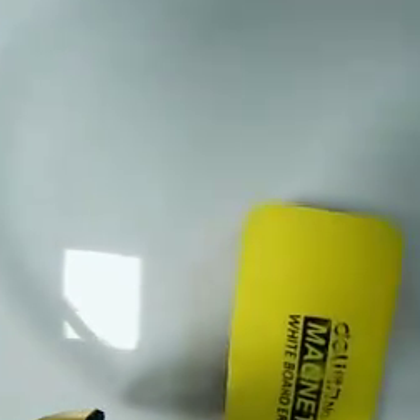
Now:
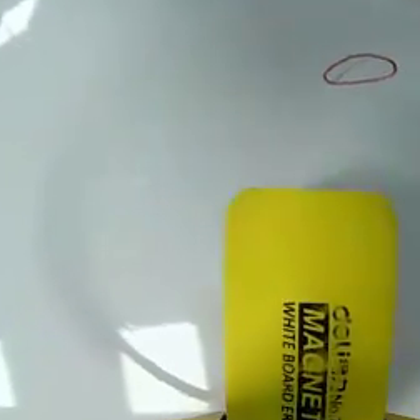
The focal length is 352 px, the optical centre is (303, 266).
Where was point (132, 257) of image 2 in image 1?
[22, 106]
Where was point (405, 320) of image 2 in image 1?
hidden
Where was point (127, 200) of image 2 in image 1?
[40, 52]
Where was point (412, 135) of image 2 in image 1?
[352, 32]
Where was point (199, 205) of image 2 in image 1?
[97, 61]
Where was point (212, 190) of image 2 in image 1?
[115, 48]
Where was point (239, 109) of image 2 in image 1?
out of view
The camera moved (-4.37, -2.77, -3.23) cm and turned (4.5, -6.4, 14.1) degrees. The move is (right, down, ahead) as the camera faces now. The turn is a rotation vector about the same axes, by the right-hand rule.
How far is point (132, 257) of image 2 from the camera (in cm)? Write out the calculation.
Match in image 1: (22, 106)
Lens distortion: too large to triangulate
Estimated depth: about 16.2 cm
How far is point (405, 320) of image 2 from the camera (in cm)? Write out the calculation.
Match in image 1: hidden, so can't triangulate
Estimated depth: about 16.0 cm
